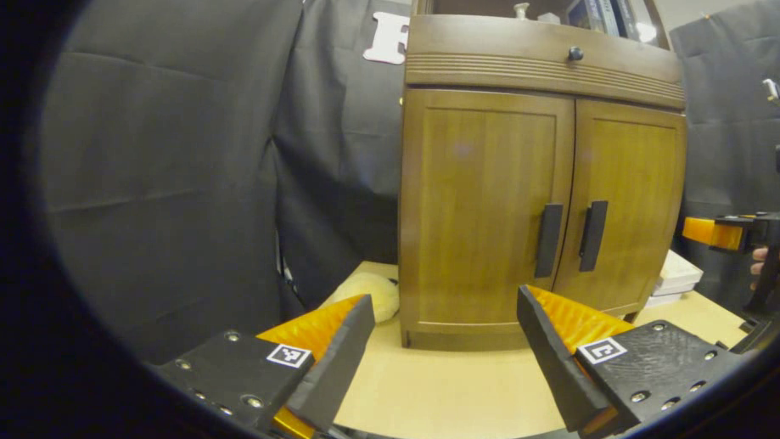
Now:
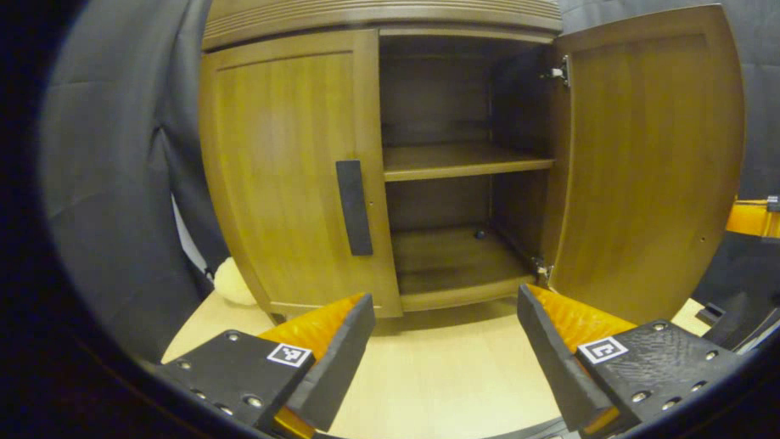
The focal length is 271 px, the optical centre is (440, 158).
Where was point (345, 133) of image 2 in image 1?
[545, 183]
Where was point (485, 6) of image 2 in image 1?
[636, 89]
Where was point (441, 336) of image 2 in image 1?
hidden
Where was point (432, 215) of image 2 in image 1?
hidden
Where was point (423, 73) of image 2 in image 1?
hidden
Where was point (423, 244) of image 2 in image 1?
hidden
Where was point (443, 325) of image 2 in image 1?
hidden
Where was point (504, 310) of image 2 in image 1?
hidden
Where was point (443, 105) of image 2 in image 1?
hidden
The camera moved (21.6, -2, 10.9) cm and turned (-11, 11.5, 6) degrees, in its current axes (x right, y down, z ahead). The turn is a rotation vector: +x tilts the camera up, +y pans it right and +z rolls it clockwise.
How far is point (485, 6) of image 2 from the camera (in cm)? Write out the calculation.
Same point in image 1: (636, 89)
Lens distortion: too large to triangulate
Depth by eye ~ 34.3 cm
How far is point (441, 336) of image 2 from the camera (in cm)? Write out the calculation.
Same point in image 1: hidden, so can't triangulate
Depth by eye ~ 47.6 cm
